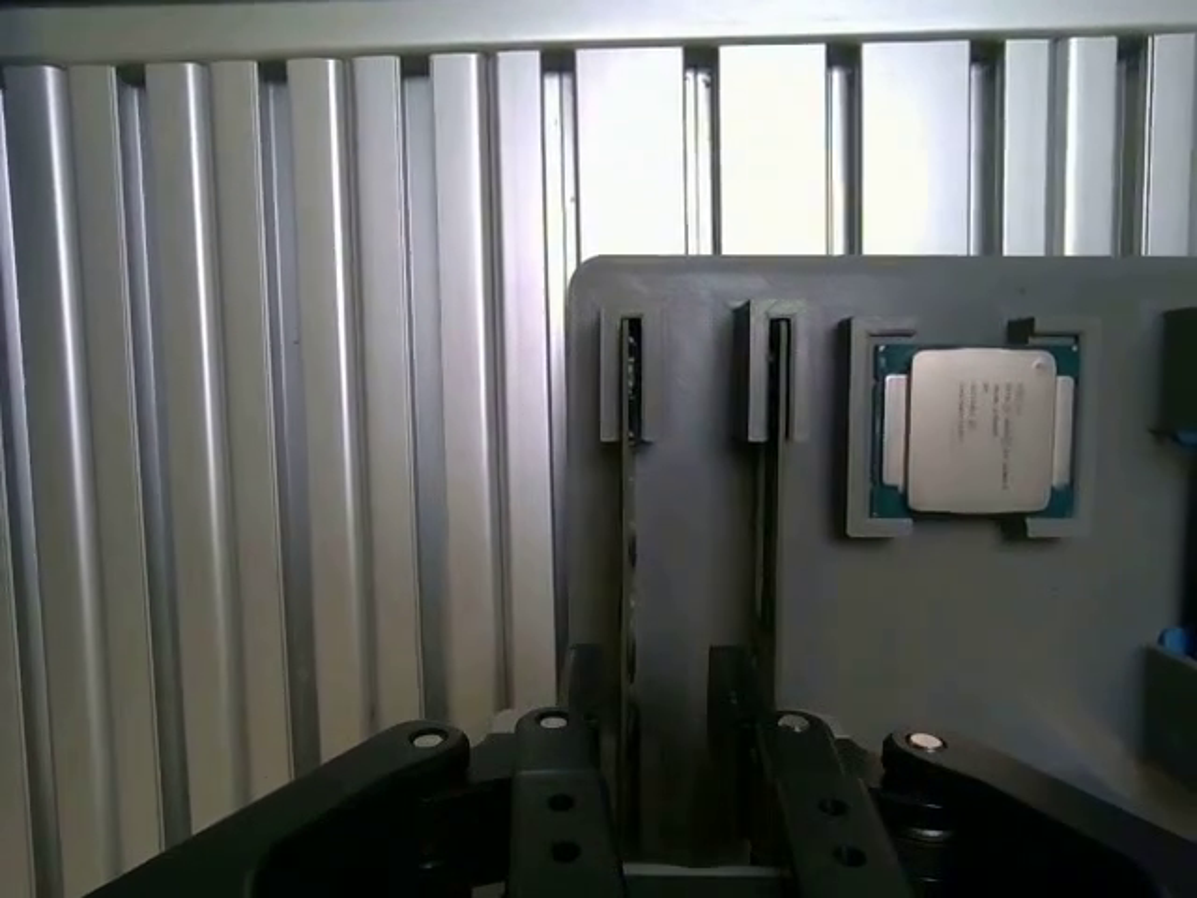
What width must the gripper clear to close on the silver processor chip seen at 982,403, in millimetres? It's about 37 millimetres across.
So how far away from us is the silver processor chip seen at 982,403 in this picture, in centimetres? I'd say 19 centimetres.
